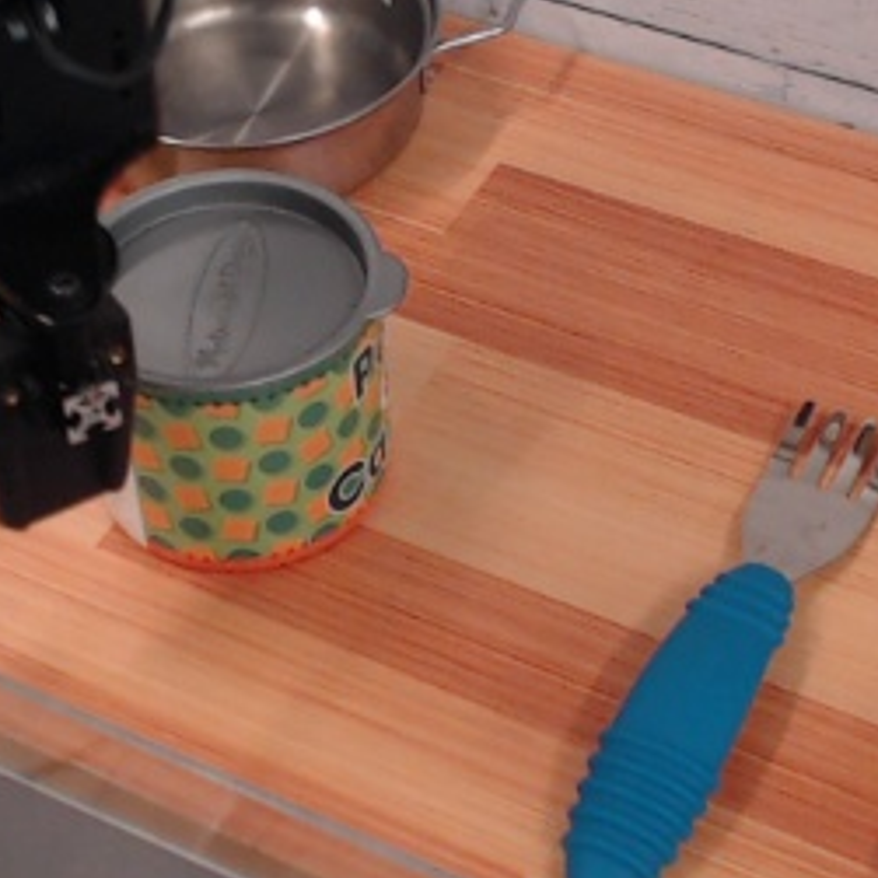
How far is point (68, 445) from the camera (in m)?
0.395
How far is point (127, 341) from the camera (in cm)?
37.6
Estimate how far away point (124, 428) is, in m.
0.391
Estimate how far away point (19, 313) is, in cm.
36.6
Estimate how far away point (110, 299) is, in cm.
37.4
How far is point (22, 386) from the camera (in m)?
0.368
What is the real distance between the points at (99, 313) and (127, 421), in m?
0.027
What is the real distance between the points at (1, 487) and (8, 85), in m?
0.075
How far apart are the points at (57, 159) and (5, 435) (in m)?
0.050
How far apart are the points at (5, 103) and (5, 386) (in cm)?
4.9
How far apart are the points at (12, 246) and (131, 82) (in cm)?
3.8
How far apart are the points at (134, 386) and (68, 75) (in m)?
0.057
